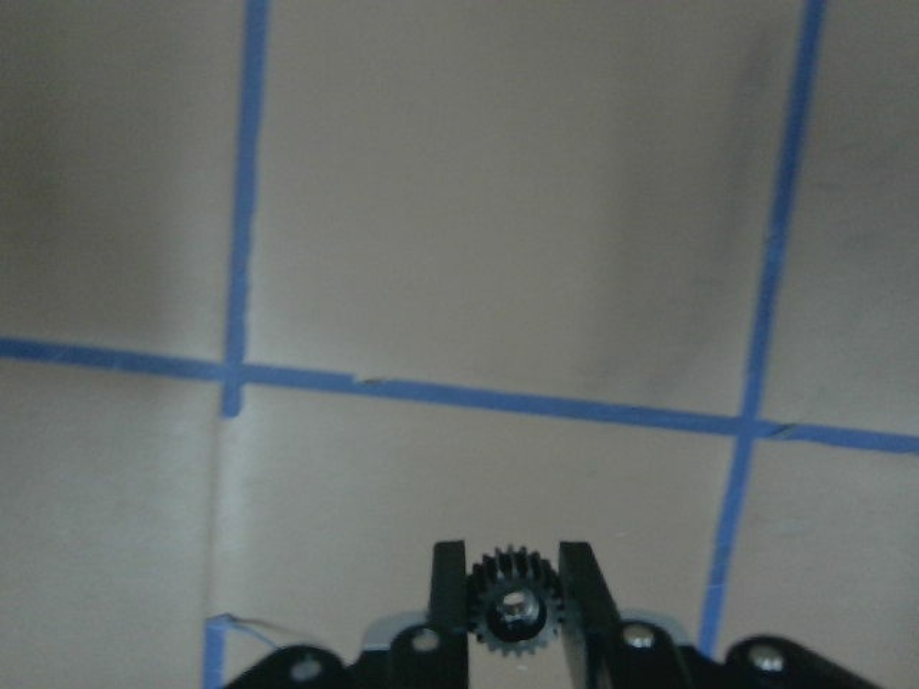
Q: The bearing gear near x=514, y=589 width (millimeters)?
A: around 18 millimeters
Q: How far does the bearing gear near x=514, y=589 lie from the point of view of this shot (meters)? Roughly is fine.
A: around 0.14 meters
